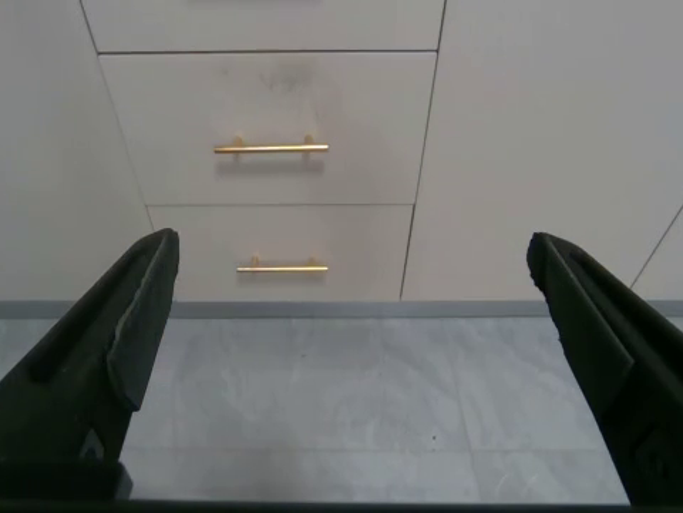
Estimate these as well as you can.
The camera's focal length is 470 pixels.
Question: Depth check: which is nearer the camera, point <293, 101> or point <29, 257>?
Answer: Point <293, 101>

Question: Can you see whether point <441, 322> or point <400, 225> is farther from the camera?
Answer: Point <441, 322>

Question: Could you estimate how far point <595, 49> is from the camera?
Answer: 58.9 centimeters

Question: How far from the camera would you say point <113, 168> is?
Answer: 66.1 centimeters

Question: Depth estimate for point <360, 201>, please.
Answer: 73.5 centimeters

